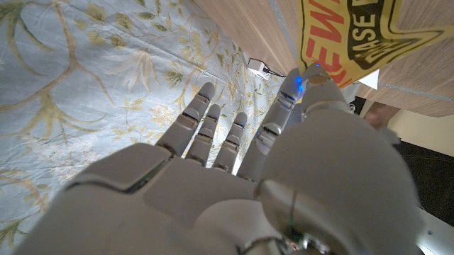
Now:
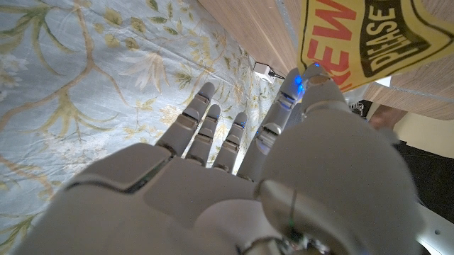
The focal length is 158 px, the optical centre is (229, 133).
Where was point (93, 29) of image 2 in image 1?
[75, 26]
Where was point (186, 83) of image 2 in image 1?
[177, 82]
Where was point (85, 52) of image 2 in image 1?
[67, 51]
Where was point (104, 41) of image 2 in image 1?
[87, 38]
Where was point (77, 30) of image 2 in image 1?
[57, 27]
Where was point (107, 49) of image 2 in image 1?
[91, 47]
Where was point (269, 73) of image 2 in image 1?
[264, 69]
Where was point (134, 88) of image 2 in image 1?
[121, 87]
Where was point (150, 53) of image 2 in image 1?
[138, 51]
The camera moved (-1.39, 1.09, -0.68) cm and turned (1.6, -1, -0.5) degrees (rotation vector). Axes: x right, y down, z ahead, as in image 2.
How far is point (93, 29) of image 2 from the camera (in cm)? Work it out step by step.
In image 1: (75, 26)
Lens distortion: small, but non-square pixels can throw off triangulation
Estimated depth ≈ 32.8 cm
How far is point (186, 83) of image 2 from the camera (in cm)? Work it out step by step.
In image 1: (177, 82)
Lens distortion: small, but non-square pixels can throw off triangulation
Estimated depth ≈ 49.5 cm
